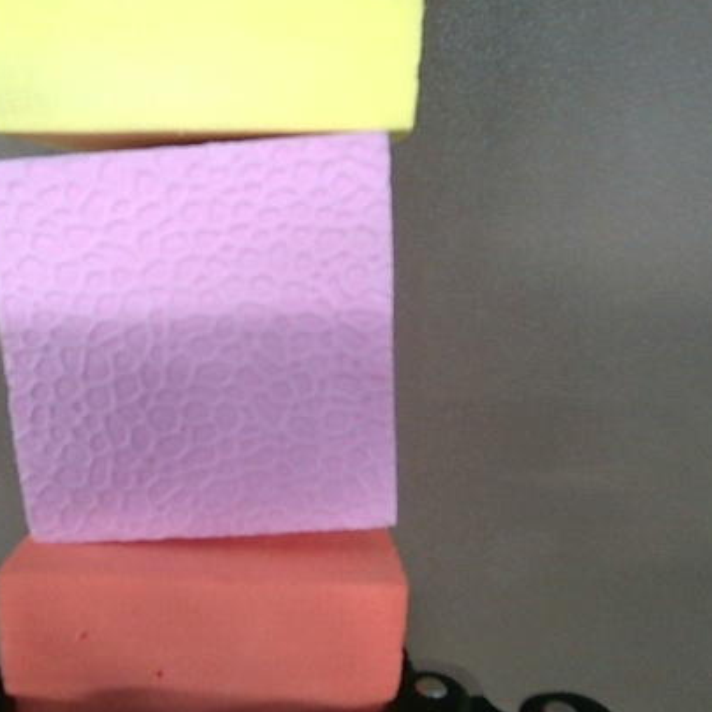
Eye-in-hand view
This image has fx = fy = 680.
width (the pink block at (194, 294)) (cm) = 5.8
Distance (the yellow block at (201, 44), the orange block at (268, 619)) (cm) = 8.5
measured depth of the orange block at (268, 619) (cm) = 10.7
